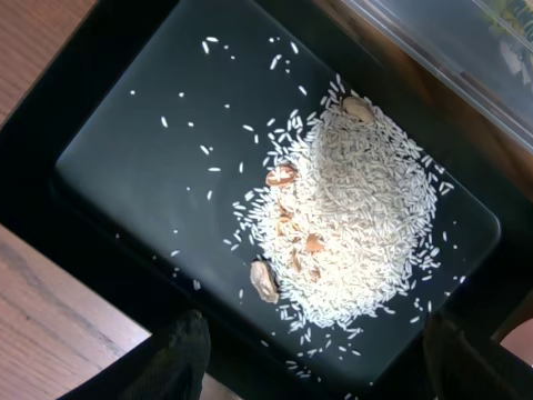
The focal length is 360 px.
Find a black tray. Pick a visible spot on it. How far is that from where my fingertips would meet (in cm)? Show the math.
Where the fingertips would meet: at (310, 328), depth ~ 9.5 cm
Black tray: at (97, 206), depth ~ 22.1 cm
Forward = object depth - fingertip depth = 22.1 - 9.5 = 12.6 cm
Right of the fingertips ~ -13.3 cm
Down from the fingertips ~ -3.1 cm
Straight-line distance = sqrt(forward**2 + right**2 + down**2) = sqrt(12.6**2 + (-13.3)**2 + (-3.1)**2) = 18.6 cm
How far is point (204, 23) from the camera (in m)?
0.211
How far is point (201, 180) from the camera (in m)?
0.222
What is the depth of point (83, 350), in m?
0.234
